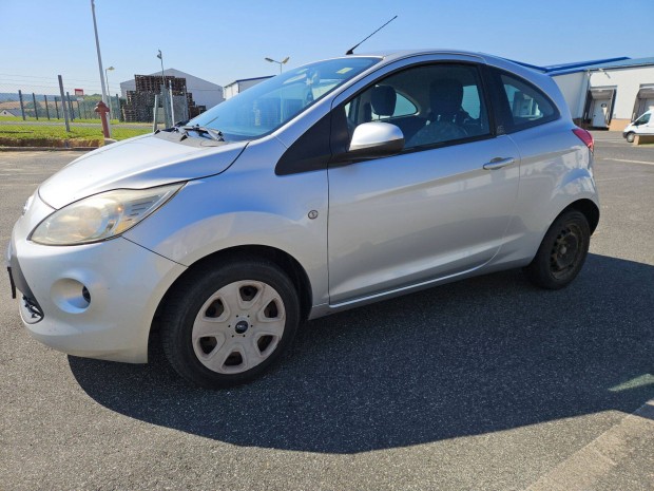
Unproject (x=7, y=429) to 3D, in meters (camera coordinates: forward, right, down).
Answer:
(2.08, -1.41, 0.81)

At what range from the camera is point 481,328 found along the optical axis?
3059 mm

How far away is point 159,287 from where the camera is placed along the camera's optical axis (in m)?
2.08

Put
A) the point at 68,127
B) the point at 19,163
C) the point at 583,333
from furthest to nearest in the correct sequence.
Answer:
the point at 68,127, the point at 19,163, the point at 583,333

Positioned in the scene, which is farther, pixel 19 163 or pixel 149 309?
pixel 19 163

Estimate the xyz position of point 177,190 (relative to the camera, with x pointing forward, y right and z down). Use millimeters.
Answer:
(2104, -667, -245)

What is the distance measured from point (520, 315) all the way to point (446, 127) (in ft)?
4.58

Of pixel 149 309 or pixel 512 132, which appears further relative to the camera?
pixel 512 132

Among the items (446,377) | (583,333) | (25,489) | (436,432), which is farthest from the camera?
(583,333)

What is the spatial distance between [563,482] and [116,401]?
2.00m

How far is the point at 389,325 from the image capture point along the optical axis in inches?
121

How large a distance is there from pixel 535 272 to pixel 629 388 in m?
1.25

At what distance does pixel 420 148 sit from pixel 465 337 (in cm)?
120

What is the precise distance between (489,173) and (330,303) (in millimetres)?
1294

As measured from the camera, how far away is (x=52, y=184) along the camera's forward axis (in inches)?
96.9

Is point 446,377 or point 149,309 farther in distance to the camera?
point 446,377

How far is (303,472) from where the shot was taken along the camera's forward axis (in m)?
1.88

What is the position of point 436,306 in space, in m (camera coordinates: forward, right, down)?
(3.37, 0.78, 0.44)

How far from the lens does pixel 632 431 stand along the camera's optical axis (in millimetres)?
2113

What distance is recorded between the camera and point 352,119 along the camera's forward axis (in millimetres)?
2598

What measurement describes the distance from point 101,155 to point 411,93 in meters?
1.86

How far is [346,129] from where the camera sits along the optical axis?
2506mm

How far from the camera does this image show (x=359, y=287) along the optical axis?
2.65 meters
